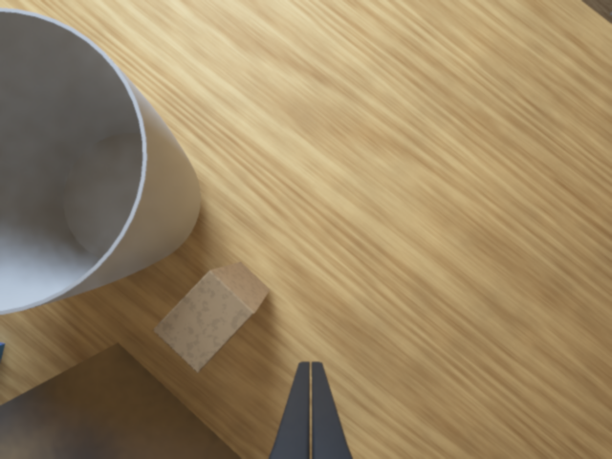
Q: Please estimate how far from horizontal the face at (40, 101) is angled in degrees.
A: 83 degrees.
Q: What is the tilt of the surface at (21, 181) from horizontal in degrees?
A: 82 degrees.
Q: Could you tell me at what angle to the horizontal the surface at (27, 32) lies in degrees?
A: 88 degrees.
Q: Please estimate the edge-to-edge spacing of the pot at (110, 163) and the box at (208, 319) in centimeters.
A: 3.4 cm.
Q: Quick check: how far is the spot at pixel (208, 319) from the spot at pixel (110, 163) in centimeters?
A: 18.3 cm.
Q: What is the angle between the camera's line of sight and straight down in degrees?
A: 3 degrees.
